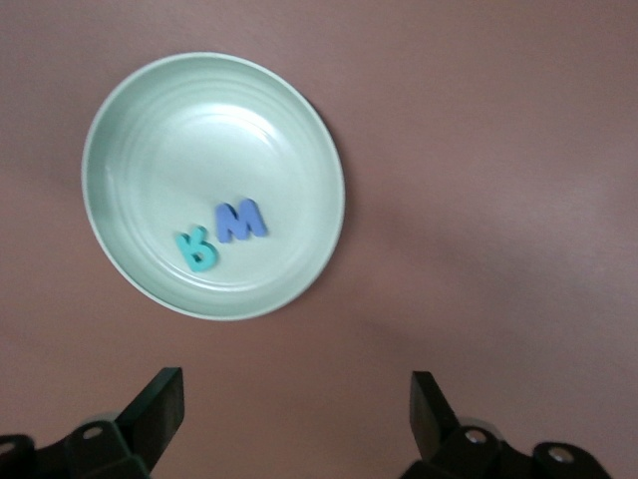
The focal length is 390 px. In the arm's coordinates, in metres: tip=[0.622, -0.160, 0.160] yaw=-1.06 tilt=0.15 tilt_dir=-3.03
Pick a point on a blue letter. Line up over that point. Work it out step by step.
Blue letter: at (244, 222)
Going straight down, the gripper lands at: (321, 273)
Gap right in the picture: about -0.059 m
Gap up in the picture: about 0.047 m
Picture right, in the arm's axes = (cos(yaw), sin(yaw)) = (cos(-1.06), sin(-1.06)) = (0.489, -0.872)
Picture up, in the arm's axes = (-sin(yaw), cos(yaw)) = (0.872, 0.489)
Move = gap right * picture right + gap up * picture up = -0.059 * (0.489, -0.872) + 0.047 * (0.872, 0.489) = (0.012, 0.074) m
New position = tip + move = (0.622, -0.160) + (0.012, 0.074) = (0.634, -0.086) m
Distance to move = sqrt(0.012^2 + 0.074^2) = 0.075 m
Lined up before the move (within 0.02 m)? 0.075 >= 0.02, so no
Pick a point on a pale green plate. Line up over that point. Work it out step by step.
Pale green plate: at (202, 130)
Going straight down, the gripper lands at: (321, 273)
Gap right in the picture: about -0.089 m
Gap up in the picture: about 0.117 m
Picture right, in the arm's axes = (cos(yaw), sin(yaw)) = (cos(-1.06), sin(-1.06)) = (0.489, -0.872)
Picture up, in the arm's axes = (-sin(yaw), cos(yaw)) = (0.872, 0.489)
Move = gap right * picture right + gap up * picture up = -0.089 * (0.489, -0.872) + 0.117 * (0.872, 0.489) = (0.059, 0.135) m
New position = tip + move = (0.622, -0.160) + (0.059, 0.135) = (0.681, -0.025) m
Distance to move = sqrt(0.059^2 + 0.135^2) = 0.147 m
Lined up before the move (within 0.02 m)? 0.147 >= 0.02, so no
